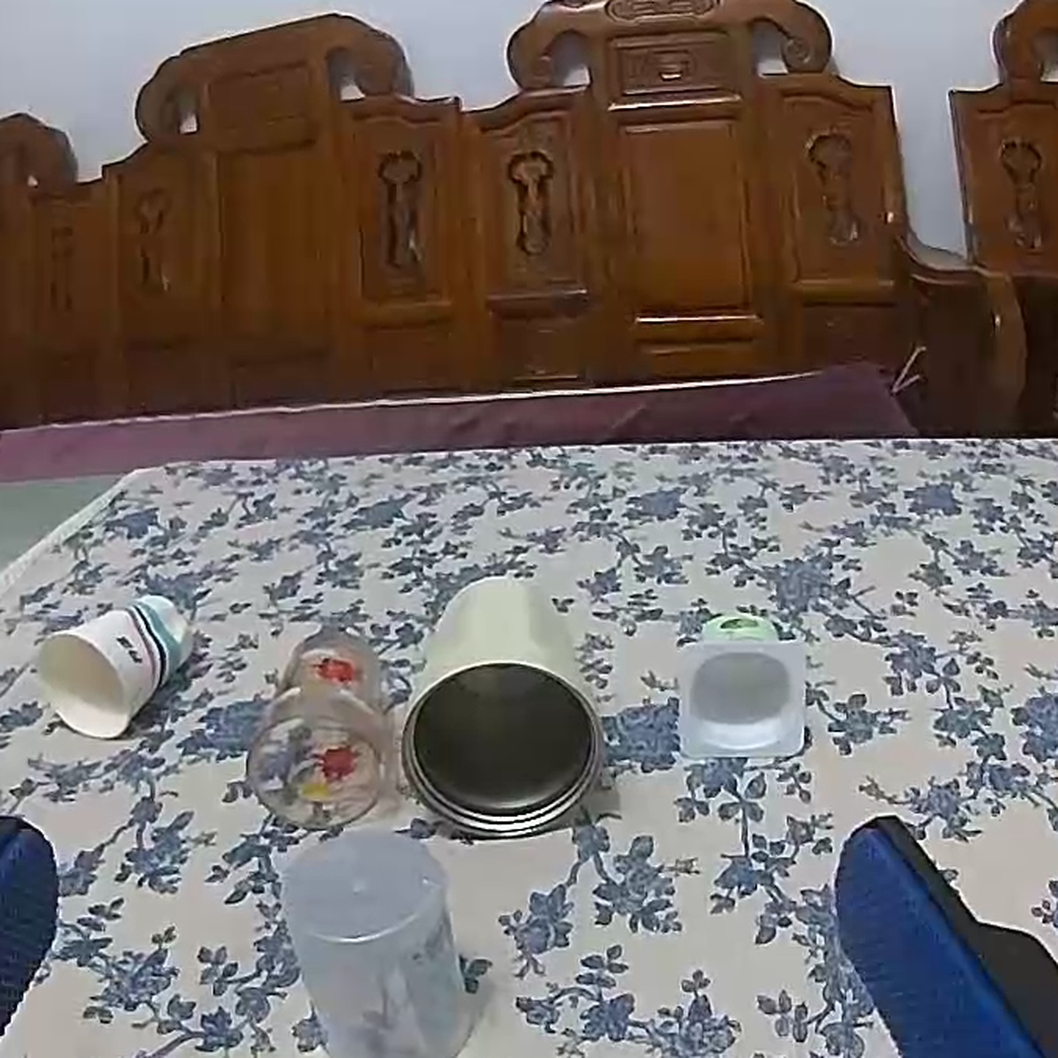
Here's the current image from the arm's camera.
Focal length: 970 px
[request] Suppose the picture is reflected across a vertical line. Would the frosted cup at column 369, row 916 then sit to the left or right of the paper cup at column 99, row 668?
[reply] left
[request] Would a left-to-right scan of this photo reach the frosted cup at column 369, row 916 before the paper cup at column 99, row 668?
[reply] no
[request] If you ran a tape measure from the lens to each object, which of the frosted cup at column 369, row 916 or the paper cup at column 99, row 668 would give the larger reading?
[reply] the paper cup
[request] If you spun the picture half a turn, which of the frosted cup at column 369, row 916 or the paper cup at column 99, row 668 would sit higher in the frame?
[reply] the frosted cup
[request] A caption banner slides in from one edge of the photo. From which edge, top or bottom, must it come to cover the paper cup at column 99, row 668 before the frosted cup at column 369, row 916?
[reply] top
